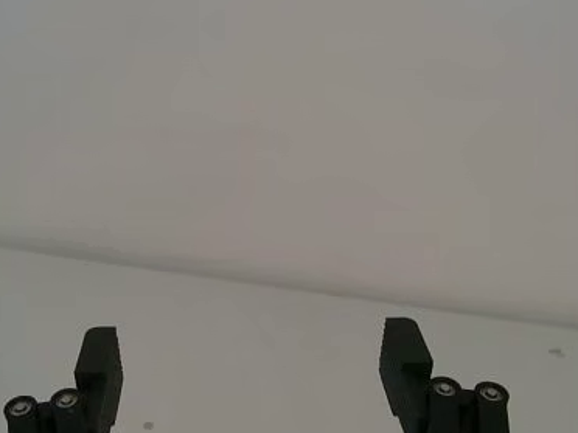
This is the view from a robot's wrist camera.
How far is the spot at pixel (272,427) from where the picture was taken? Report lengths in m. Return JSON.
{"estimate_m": 0.328}
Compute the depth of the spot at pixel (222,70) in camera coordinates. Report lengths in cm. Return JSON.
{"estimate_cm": 41.0}
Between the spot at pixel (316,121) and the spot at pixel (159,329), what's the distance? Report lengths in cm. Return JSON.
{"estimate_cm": 17.2}
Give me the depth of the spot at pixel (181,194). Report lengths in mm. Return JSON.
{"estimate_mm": 453}
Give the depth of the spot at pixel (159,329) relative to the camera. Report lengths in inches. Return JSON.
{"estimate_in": 15.6}
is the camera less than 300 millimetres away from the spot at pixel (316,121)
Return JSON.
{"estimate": false}
